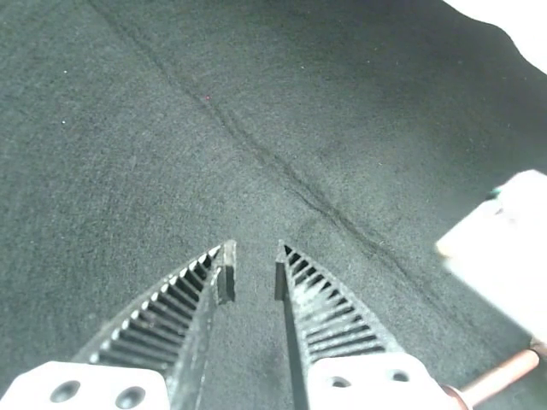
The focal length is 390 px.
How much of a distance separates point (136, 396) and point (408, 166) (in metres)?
0.23

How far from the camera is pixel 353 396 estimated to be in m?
0.07

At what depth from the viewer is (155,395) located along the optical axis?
6.9 centimetres

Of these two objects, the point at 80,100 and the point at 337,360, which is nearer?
the point at 337,360

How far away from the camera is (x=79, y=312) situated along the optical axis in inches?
6.44

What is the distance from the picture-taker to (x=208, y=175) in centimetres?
21.6

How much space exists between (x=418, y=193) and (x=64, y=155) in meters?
0.21

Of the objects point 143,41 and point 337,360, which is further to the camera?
point 143,41

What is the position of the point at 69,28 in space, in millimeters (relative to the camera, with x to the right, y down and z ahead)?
(-124, -108, 247)

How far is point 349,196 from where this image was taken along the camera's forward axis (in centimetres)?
23.2

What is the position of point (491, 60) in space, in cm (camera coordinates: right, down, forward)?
(20.9, -12.8, 35.9)

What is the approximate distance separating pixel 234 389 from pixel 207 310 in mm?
78

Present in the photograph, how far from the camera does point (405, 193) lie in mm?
245

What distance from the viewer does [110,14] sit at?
0.26 meters

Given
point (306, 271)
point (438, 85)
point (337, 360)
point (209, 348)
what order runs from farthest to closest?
point (438, 85) → point (209, 348) → point (306, 271) → point (337, 360)

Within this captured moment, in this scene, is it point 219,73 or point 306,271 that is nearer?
point 306,271

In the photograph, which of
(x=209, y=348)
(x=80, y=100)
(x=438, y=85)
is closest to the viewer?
(x=209, y=348)

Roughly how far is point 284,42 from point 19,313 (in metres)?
0.24

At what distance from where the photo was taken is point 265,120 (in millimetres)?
247

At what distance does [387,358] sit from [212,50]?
0.24 meters

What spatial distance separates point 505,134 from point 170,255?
0.27 meters

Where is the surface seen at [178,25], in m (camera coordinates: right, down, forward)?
(-0.061, -0.122, 0.275)

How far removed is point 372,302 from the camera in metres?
0.20
